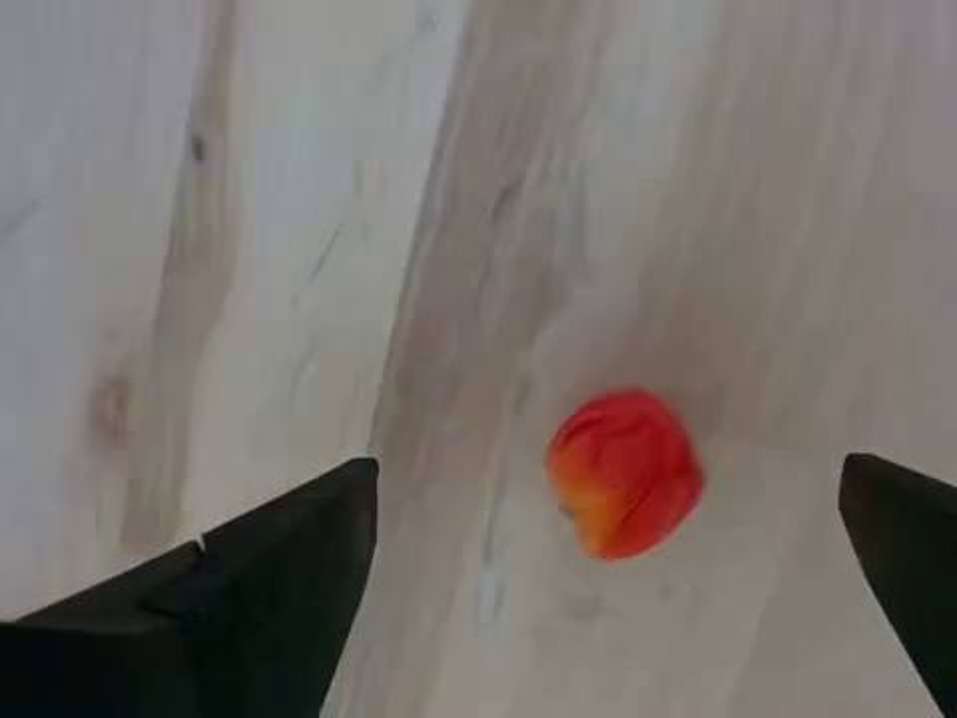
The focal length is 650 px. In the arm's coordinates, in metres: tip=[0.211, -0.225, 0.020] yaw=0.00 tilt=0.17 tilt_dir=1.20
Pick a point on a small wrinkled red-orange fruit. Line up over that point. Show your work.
Small wrinkled red-orange fruit: at (625, 469)
Spot straight below the gripper: (604, 473)
Offset right in the picture ~ 0.004 m
Offset up in the picture ~ 0.000 m
Picture right, in the arm's axes = (cos(yaw), sin(yaw)) = (cos(0.00), sin(0.00)) = (1.000, 0.000)
Picture up, in the arm's axes = (-sin(yaw), cos(yaw)) = (0.000, 1.000)
Move = offset right * picture right + offset up * picture up = 0.004 * (1.000, 0.000) + 0.000 * (0.000, 1.000) = (0.004, 0.000) m
New position = tip + move = (0.211, -0.225) + (0.004, 0.000) = (0.215, -0.225) m
Distance to move = sqrt(0.004**2 + 0.000**2) = 0.004 m
Lined up already (within 0.02 m)? 0.004 < 0.02, so yes
